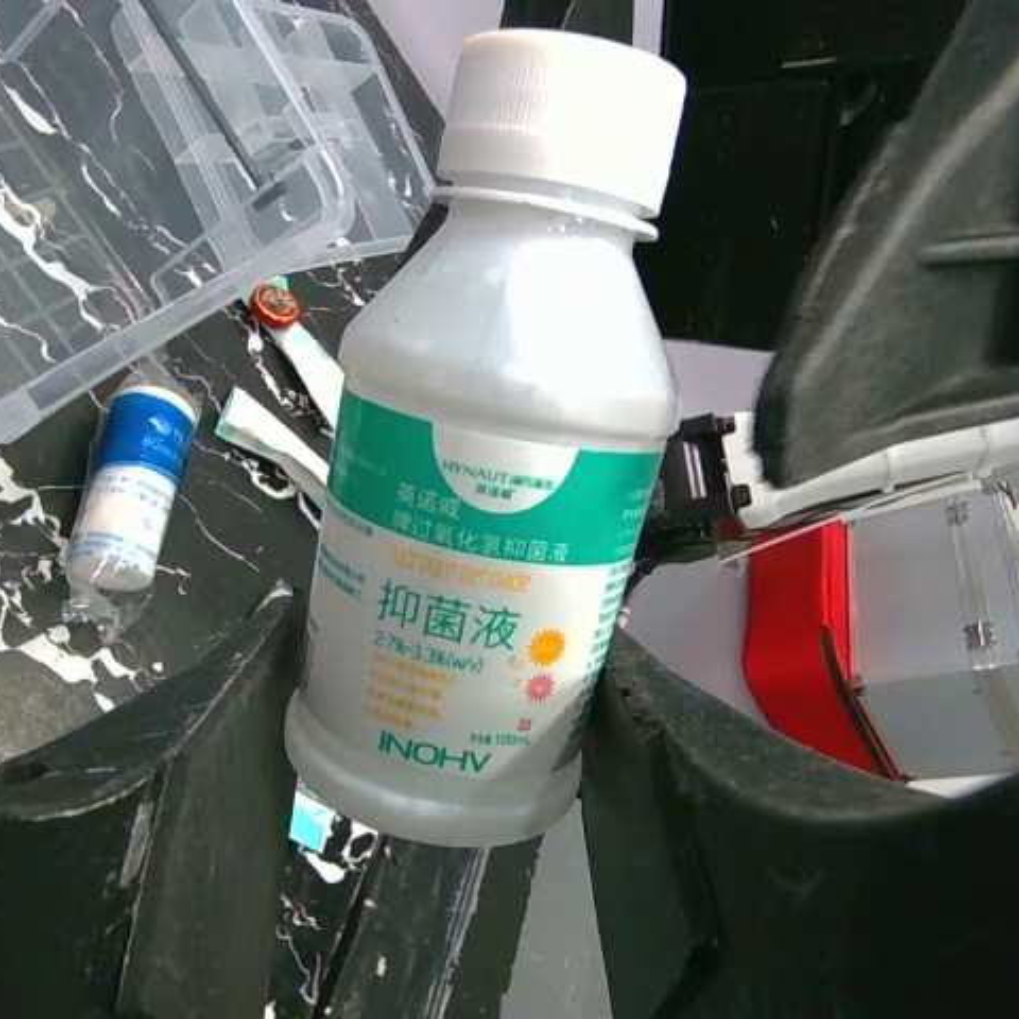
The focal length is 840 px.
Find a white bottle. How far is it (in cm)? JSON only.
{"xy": [508, 412], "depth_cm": 9.2}
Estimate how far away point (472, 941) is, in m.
0.44
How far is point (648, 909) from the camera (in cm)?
8.2
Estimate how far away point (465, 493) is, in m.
0.10
